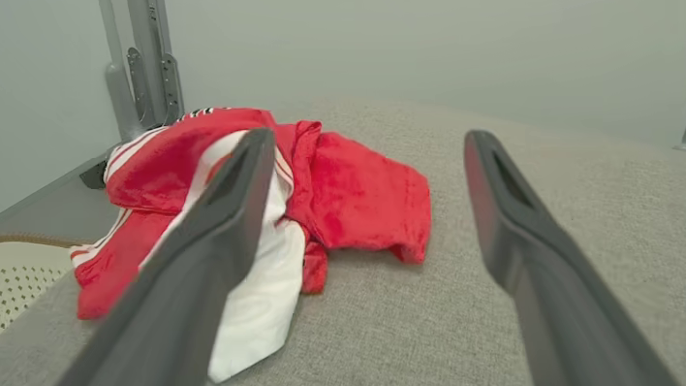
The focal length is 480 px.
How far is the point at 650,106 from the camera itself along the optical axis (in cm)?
69.2

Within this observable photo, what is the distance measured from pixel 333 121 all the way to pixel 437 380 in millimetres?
294

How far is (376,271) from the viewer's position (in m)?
0.308

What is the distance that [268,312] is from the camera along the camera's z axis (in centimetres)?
26.5

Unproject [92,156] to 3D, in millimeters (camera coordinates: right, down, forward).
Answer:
(-490, -72, 925)

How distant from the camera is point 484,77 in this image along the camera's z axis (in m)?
0.763

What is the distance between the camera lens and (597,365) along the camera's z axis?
0.217ft

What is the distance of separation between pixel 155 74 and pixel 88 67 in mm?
181

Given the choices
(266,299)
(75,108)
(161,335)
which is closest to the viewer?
(161,335)

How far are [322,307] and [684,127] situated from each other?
0.684m

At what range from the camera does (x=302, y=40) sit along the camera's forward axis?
85.2 cm

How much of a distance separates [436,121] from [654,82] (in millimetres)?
423

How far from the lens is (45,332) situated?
0.285m

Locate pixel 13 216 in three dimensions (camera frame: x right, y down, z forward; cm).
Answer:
(-57.8, 4.1, 83.9)

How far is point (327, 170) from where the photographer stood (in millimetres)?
359

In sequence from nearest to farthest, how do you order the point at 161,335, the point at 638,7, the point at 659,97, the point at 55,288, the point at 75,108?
the point at 161,335 → the point at 55,288 → the point at 638,7 → the point at 659,97 → the point at 75,108

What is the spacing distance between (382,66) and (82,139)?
22.81 inches

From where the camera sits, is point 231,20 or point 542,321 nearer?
point 542,321

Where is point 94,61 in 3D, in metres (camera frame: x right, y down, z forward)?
(-0.462, -0.243, 0.850)

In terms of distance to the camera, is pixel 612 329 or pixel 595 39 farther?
pixel 595 39

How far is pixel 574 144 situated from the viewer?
17.31 inches

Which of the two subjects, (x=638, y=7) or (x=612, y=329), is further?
(x=638, y=7)

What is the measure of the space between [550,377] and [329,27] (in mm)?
815
